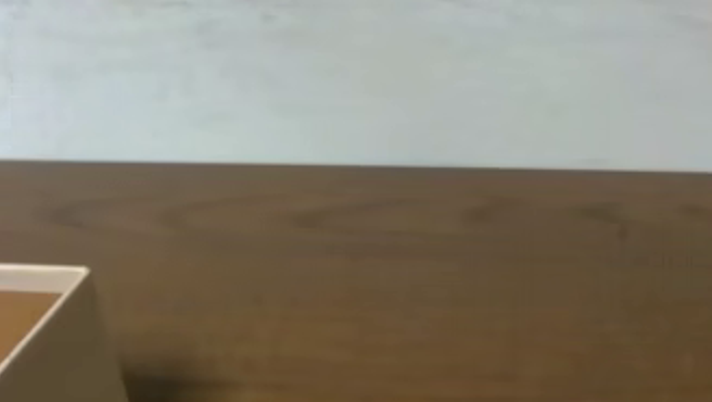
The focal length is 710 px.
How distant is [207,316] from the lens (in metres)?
0.43

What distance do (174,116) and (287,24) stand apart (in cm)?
13.0

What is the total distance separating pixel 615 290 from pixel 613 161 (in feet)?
0.61

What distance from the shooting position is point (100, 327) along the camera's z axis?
0.939 ft

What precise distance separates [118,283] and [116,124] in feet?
0.70

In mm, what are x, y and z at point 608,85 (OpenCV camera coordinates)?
(203, -92, 556)

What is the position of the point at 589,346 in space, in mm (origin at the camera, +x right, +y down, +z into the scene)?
(130, 81, 378)

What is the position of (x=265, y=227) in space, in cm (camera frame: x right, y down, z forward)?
(-6.5, 2.0, 52.5)

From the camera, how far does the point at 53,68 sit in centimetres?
62.3

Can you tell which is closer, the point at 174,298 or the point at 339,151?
the point at 174,298

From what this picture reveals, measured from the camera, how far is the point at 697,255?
458mm

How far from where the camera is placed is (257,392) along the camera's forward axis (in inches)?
14.32

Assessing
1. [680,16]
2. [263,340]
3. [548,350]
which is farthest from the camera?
[680,16]

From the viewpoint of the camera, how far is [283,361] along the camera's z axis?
1.262 feet

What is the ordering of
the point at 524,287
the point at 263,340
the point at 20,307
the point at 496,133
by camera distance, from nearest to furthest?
the point at 20,307 < the point at 263,340 < the point at 524,287 < the point at 496,133

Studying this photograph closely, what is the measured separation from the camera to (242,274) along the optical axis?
0.47 meters

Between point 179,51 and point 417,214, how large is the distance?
0.24 metres

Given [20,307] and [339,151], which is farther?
[339,151]

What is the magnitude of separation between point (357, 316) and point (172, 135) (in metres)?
0.29

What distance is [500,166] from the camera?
0.60 meters

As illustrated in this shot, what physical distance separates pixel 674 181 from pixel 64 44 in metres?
0.51

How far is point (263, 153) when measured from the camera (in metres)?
0.63

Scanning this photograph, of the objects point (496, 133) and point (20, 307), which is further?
point (496, 133)
